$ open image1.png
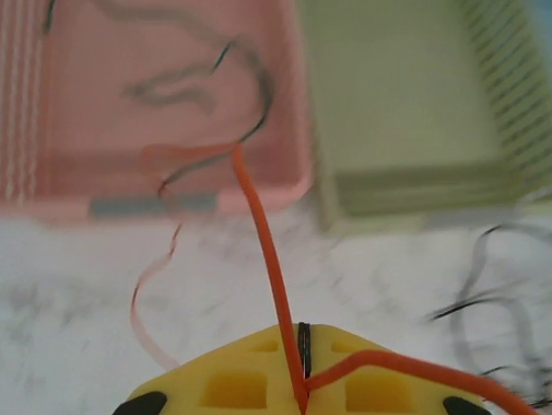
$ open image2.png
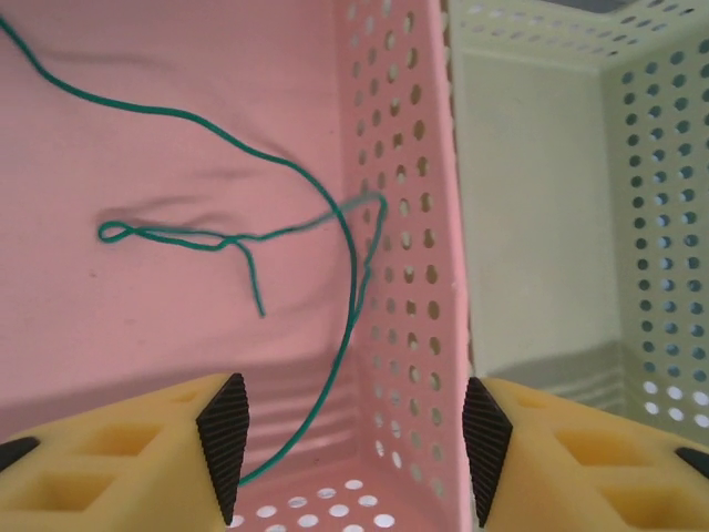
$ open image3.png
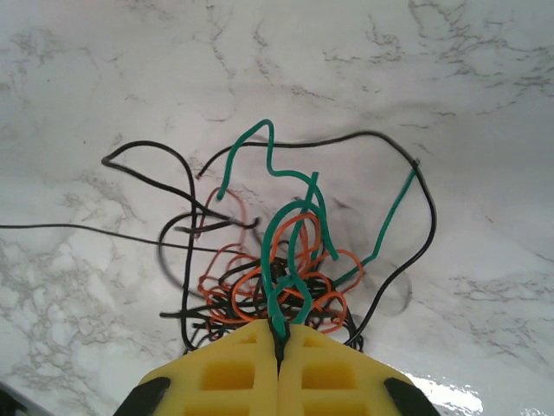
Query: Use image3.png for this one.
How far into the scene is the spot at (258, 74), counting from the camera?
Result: Its depth is about 23.7 centimetres.
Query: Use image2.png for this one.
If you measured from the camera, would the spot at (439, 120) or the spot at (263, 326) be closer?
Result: Closer: the spot at (439, 120)
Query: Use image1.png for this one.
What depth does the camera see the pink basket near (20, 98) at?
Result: Somewhere near 32.8 centimetres.
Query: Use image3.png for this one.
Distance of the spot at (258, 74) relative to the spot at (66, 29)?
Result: ~22.4 centimetres
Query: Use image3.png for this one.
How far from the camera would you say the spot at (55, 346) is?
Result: It's 33.3 centimetres away.
